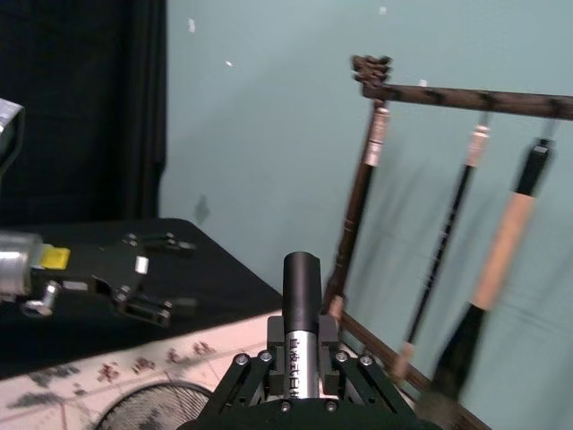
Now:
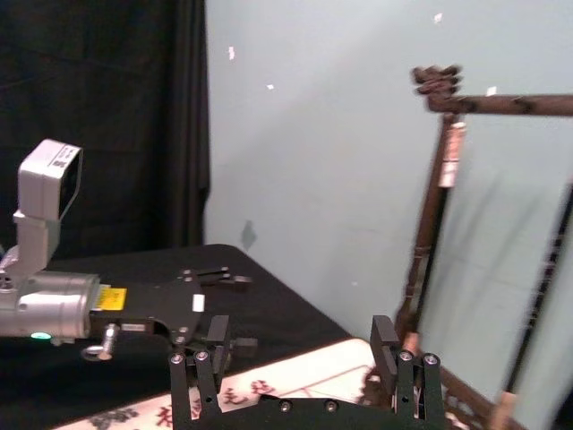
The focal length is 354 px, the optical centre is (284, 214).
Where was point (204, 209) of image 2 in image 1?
[159, 183]
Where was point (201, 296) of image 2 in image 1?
[145, 259]
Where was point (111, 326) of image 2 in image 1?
[52, 283]
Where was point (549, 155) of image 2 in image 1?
[465, 144]
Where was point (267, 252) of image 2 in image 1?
[219, 226]
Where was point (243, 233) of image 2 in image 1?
[197, 208]
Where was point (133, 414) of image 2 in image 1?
[75, 370]
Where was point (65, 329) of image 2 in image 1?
[5, 285]
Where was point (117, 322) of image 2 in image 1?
[59, 280]
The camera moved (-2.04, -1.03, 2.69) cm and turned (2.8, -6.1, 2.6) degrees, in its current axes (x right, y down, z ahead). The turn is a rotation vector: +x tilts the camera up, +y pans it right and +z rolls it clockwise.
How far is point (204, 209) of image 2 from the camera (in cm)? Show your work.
Match in image 1: (159, 183)
Lens distortion: small
Without the rotation = (159, 183) rotated by (-2.8, 6.1, -2.6) degrees = (199, 206)
Disparity in x = 199 - 204 = -5 px, too small to triangulate
Depth by eye ≈ 98.1 cm
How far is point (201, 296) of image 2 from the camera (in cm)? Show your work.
Match in image 1: (145, 259)
Lens distortion: small
Without the rotation = (145, 259) rotated by (-2.8, 6.1, -2.6) degrees = (188, 280)
Disparity in y = 280 - 296 = -16 px
Pixels from centre = 280 - 214 = 66 px
Depth = (focal length × move down - pixels from centre × move ahead) / disparity = (354 × (-1.03) - 66 × 2.69) / (-16) = (-364.62 - 177.54) / (-16) = -542.16 / (-16) = 33.9 cm
